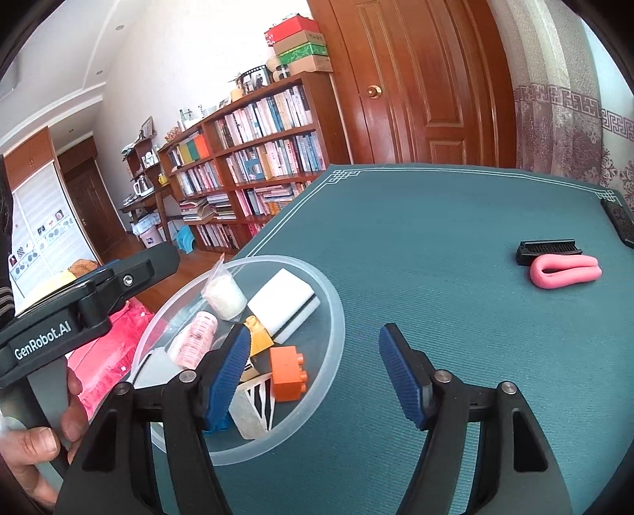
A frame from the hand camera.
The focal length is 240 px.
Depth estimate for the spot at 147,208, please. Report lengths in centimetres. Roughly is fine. 259 centimetres
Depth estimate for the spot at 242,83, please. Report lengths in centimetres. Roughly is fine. 107 centimetres
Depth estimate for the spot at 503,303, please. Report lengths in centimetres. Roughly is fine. 17 centimetres
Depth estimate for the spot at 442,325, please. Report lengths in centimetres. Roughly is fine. 18 centimetres
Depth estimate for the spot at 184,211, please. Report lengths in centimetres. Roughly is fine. 194 centimetres
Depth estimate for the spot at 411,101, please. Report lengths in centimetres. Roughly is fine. 85 centimetres
